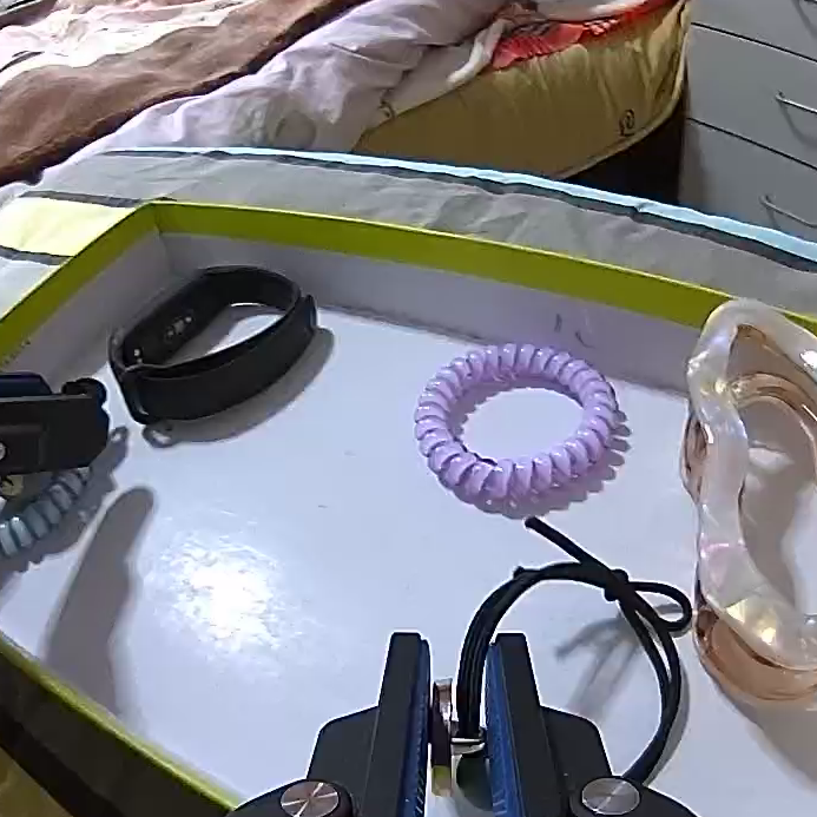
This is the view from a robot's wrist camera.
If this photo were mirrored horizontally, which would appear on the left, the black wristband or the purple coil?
the purple coil
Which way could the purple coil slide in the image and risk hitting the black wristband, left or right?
left
